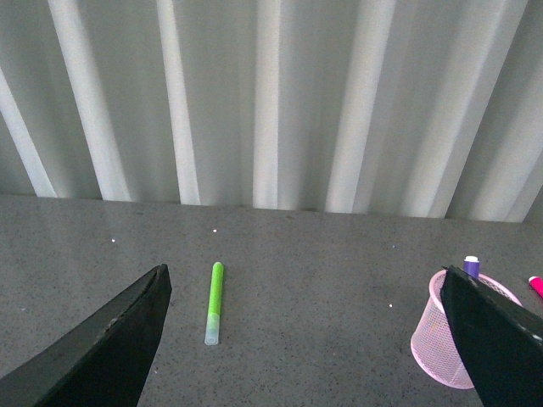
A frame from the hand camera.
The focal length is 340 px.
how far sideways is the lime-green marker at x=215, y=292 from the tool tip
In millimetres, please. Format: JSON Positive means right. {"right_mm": -84}
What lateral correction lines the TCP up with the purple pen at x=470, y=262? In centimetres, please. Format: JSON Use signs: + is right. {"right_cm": 20.9}
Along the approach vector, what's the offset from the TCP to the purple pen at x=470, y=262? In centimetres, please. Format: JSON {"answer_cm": 21.1}
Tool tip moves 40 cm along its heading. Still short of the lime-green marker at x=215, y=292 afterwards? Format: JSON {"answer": false}
